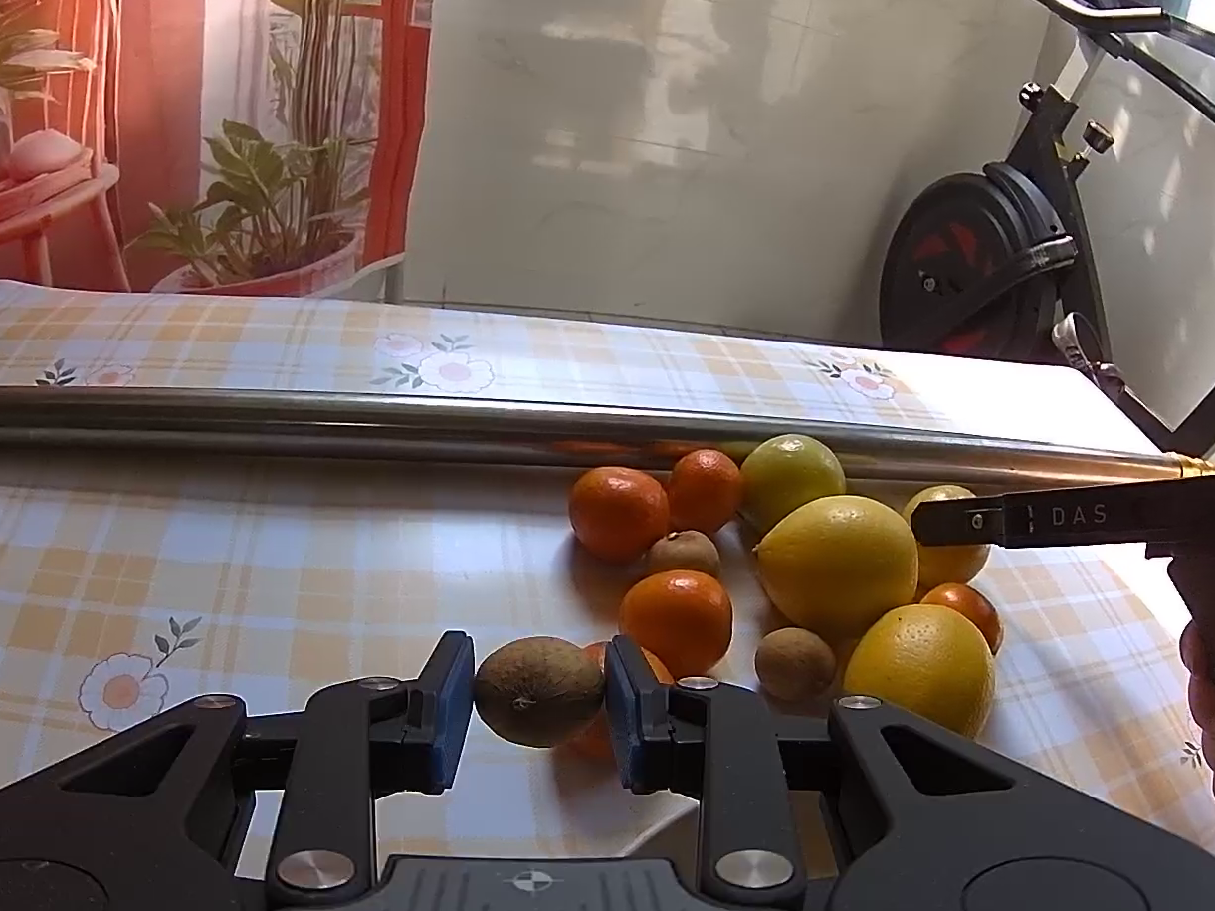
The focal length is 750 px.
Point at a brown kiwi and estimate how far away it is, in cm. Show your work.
Location: (539, 690)
Edge pixels: (534, 747), (544, 637)
Apparent size = sqrt((544 - 534)^2 + (747 - 637)^2) = 110 px
Actual size ≈ 2.1 cm
Depth = focal length * actual size / apparent size = 750 * 2.1 / 110 = 14.3 cm
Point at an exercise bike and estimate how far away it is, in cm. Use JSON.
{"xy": [987, 259], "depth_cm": 108.1}
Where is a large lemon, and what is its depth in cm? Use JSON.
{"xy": [840, 566], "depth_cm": 24.7}
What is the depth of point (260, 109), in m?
0.801
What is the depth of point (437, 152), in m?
1.244
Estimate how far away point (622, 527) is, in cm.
27.5
